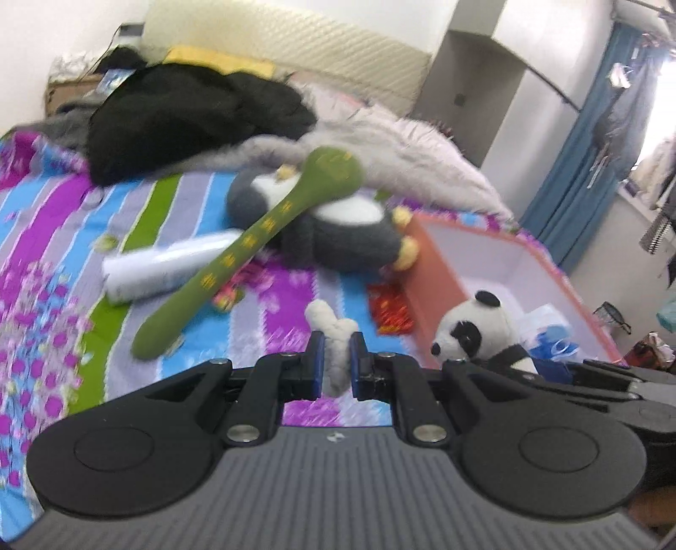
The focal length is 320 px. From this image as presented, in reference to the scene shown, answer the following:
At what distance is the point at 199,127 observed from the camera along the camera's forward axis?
0.546 meters

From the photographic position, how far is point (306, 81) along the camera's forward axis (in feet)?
5.586

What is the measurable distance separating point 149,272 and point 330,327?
1.005 ft

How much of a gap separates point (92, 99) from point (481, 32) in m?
1.987

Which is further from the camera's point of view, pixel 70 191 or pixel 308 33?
pixel 308 33

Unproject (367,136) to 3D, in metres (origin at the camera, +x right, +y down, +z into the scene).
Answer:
(0.102, -0.444, 1.014)

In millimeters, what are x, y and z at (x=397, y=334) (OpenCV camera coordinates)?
(88, 100, 453)

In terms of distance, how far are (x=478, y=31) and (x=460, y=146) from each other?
2.983 ft

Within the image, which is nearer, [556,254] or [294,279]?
[294,279]

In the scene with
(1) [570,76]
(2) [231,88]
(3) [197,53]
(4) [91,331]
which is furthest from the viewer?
(1) [570,76]

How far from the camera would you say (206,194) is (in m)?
0.567

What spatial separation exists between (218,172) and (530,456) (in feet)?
2.244

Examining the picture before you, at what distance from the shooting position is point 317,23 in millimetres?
1498

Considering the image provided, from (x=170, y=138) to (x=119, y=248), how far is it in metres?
0.263

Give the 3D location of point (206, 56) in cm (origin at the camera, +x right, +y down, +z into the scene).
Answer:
(-73.6, -118.1, 138.3)

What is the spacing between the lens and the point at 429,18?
5.235 feet

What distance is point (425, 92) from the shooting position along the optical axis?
1.937m

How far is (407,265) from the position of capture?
1.584 ft

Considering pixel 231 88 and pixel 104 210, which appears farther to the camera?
pixel 231 88

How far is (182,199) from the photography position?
1.762ft

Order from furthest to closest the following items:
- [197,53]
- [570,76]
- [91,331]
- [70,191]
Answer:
[570,76] > [197,53] > [70,191] > [91,331]

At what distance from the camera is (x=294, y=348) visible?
1.242 ft

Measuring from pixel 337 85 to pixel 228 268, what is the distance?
1810 millimetres
